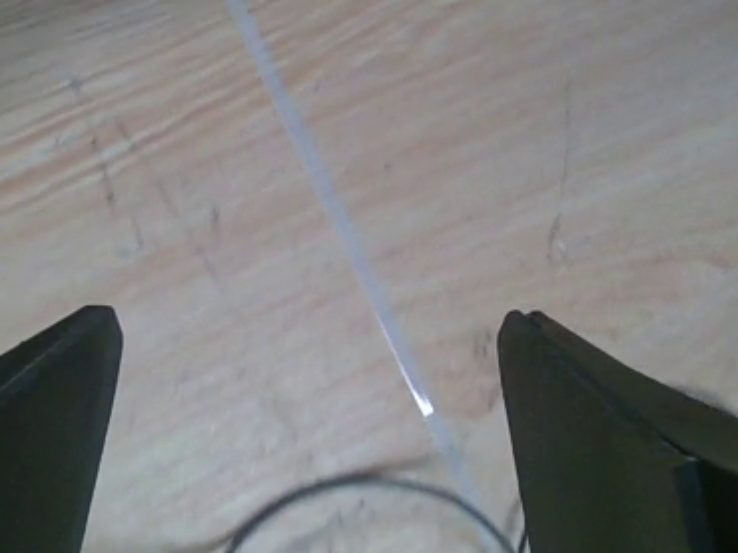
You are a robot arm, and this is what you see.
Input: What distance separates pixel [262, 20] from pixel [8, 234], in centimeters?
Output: 8.4cm
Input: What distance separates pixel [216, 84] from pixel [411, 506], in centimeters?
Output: 15.1cm
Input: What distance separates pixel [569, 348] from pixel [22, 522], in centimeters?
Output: 8.1cm
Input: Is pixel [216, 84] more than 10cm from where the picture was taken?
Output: Yes
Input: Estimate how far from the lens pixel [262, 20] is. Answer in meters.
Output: 0.201m
